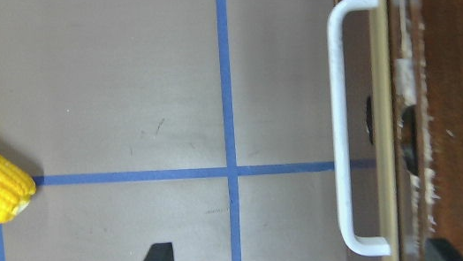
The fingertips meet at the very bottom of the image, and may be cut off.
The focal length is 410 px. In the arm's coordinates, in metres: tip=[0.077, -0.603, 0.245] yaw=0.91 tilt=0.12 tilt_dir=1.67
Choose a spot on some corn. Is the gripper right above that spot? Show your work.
Corn: at (8, 188)
Going straight down, the gripper lands at: (256, 151)
Gap right in the picture: about -0.238 m
Gap up in the picture: about -0.025 m
Picture right, in the arm's axes = (cos(yaw), sin(yaw)) = (cos(0.91), sin(0.91)) = (0.614, 0.790)
Picture up, in the arm's axes = (-sin(yaw), cos(yaw)) = (-0.790, 0.614)
Move = gap right * picture right + gap up * picture up = -0.238 * (0.614, 0.790) + (-0.025) * (-0.790, 0.614) = (-0.126, -0.203) m
Goal = tip + move = (0.077, -0.603) + (-0.126, -0.203) = (-0.049, -0.806) m
Length of the move = sqrt((-0.126)^2 + (-0.203)^2) = 0.239 m
Lined up (within 0.02 m)? 0.239 >= 0.02, so no
